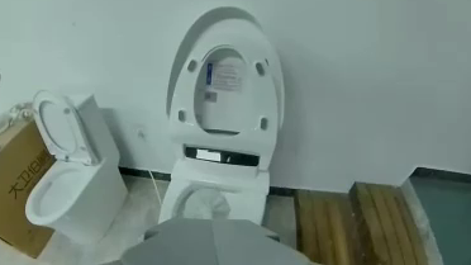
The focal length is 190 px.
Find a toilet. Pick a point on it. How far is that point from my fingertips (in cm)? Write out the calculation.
Where the fingertips would meet: pixel (201, 250), depth ~ 10.7 cm
Toilet: pixel (217, 173), depth ~ 78.3 cm
Forward = object depth - fingertip depth = 78.3 - 10.7 = 67.6 cm
Right of the fingertips ~ 2.2 cm
Down from the fingertips ~ -0.2 cm
Distance = sqrt(forward**2 + right**2 + down**2) = sqrt(67.6**2 + 2.2**2 + (-0.2)**2) = 67.6 cm
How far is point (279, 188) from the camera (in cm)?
117.7
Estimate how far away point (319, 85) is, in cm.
68.3
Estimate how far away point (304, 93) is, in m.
0.72
